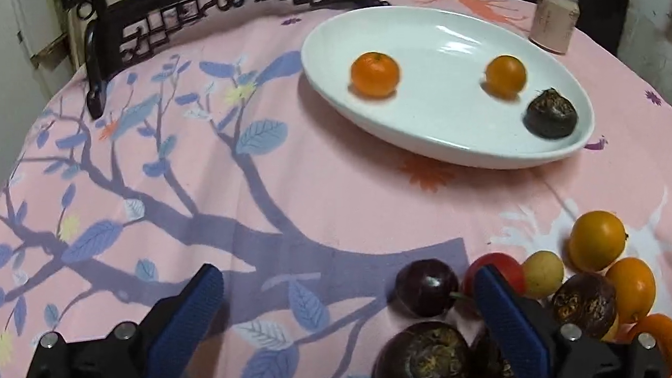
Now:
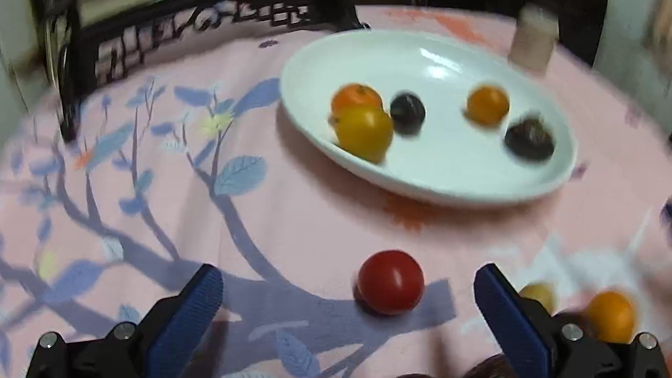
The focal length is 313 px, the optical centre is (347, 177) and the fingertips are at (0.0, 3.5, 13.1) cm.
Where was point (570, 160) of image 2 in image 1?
[587, 130]
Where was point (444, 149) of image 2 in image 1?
[461, 114]
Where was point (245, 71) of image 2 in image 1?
[268, 46]
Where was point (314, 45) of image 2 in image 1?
[335, 19]
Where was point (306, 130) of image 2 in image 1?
[326, 94]
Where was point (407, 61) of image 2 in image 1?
[426, 34]
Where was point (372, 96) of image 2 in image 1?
[390, 63]
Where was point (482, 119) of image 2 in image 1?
[499, 89]
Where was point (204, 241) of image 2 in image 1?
[224, 198]
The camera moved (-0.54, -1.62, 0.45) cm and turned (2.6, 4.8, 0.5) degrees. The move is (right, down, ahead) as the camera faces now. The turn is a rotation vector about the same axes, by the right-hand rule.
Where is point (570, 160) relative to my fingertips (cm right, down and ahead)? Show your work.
In image 1: (587, 130)
Lens distortion: too large to triangulate
Estimated depth ≈ 19.2 cm
Right of the camera ≈ 16.8 cm
Down from the camera ≈ -1.3 cm
From the fingertips = (right, down, depth) − fingertips = (16.8, -1.3, 19.2) − (0.0, 3.5, 13.1) = (16.8, -4.8, 6.1) cm
Between the fingers? no
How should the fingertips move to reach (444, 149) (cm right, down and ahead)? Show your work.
In image 1: (461, 114)
Lens distortion: too large to triangulate
Estimated depth ≈ 23.2 cm
Right of the camera ≈ 7.4 cm
Down from the camera ≈ -2.1 cm
From the fingertips = (right, down, depth) − fingertips = (7.4, -2.1, 23.2) − (0.0, 3.5, 13.1) = (7.4, -5.6, 10.1) cm
Between the fingers? no
